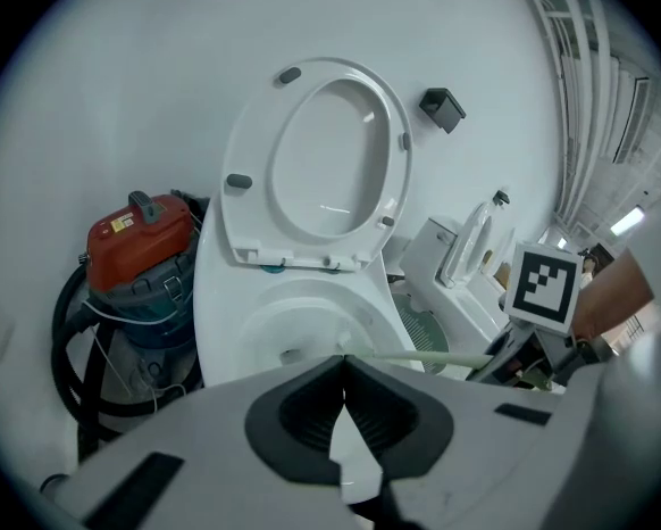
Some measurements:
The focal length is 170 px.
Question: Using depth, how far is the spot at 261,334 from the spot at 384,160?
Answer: 17.5in

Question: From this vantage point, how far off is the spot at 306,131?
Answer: 10.1in

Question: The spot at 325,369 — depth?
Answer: 3.3in

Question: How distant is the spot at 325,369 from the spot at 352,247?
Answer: 13.1in

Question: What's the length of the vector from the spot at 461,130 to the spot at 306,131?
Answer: 37.9in

